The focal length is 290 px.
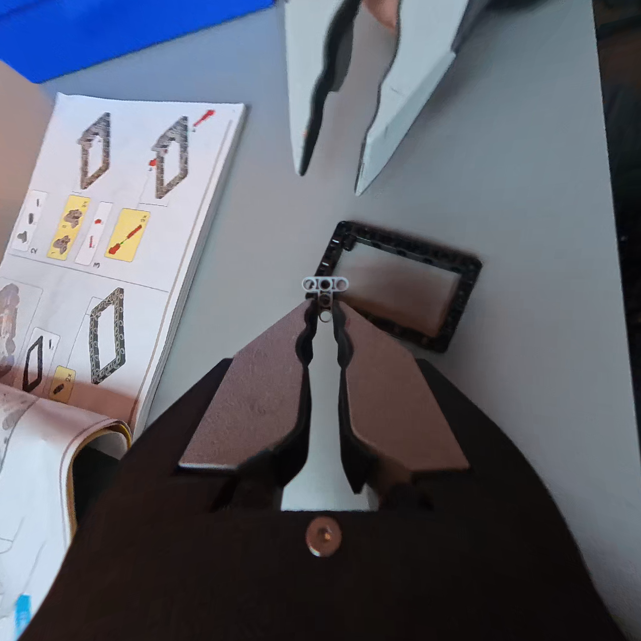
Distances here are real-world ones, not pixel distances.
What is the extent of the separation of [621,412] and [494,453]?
0.417 ft

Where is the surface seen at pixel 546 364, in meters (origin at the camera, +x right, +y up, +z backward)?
(0.117, -0.023, -0.149)

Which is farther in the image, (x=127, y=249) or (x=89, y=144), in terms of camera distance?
(x=89, y=144)

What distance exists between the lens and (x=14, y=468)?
17.3cm

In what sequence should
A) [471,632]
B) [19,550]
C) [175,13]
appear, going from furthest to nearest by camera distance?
[175,13], [19,550], [471,632]

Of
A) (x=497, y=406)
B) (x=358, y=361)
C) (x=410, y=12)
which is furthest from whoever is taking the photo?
(x=497, y=406)

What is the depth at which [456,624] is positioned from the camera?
1.53 inches

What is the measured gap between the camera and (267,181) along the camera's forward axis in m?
0.22

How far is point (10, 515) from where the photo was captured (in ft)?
0.57

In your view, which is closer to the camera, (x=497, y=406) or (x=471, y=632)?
(x=471, y=632)

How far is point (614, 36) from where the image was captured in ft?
2.72

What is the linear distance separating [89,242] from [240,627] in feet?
0.96

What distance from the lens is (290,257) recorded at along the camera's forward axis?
0.656ft

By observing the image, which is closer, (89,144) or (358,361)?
(358,361)

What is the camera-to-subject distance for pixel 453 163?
183 mm

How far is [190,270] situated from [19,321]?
16.0cm

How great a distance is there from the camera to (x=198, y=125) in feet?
0.78

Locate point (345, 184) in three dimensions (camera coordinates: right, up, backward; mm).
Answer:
(17, 91, -200)

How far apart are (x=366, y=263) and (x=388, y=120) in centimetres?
7.4

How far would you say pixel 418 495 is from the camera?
0.193 feet

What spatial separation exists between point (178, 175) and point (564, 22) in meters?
0.27

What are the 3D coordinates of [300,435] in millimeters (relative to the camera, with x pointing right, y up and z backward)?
(-5, -29, -72)

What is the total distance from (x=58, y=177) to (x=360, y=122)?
267 millimetres
